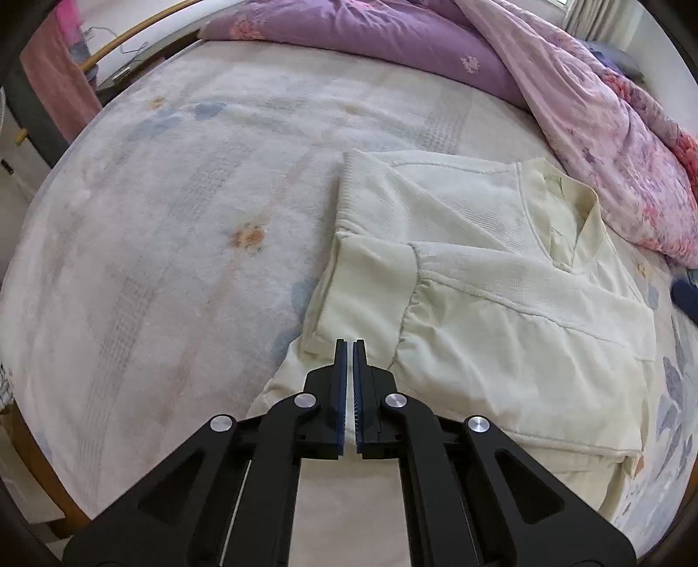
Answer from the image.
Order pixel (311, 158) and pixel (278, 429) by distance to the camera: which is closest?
pixel (278, 429)
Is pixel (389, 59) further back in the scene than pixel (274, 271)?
yes
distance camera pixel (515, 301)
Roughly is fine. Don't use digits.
two hundred thirteen millimetres
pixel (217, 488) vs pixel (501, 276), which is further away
pixel (501, 276)
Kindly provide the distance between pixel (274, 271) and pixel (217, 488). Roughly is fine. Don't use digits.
one hundred eighty-five millimetres
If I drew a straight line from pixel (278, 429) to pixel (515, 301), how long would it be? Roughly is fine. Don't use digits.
two hundred twenty-nine millimetres
